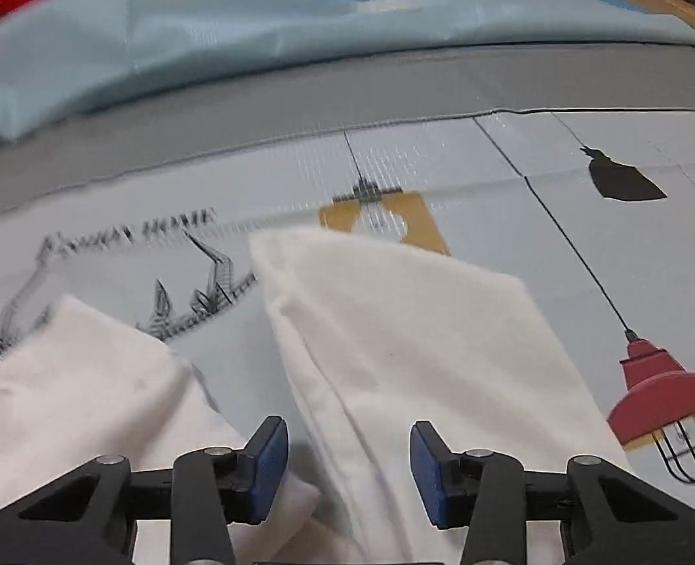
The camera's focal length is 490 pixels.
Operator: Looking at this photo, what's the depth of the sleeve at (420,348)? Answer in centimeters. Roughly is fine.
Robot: 17
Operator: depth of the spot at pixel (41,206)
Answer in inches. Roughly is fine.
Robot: 13
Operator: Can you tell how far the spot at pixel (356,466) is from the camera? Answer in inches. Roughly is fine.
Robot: 5
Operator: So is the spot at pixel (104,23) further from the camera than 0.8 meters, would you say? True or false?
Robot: false
